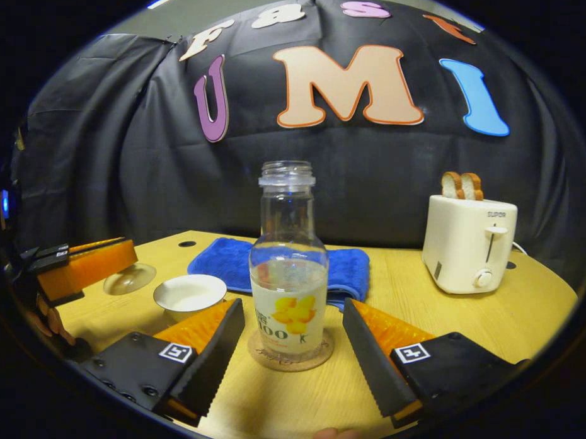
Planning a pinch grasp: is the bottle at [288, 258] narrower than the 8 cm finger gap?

yes

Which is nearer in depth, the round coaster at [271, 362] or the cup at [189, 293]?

The round coaster is closer to the camera.

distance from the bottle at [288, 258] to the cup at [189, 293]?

About 16 cm apart.

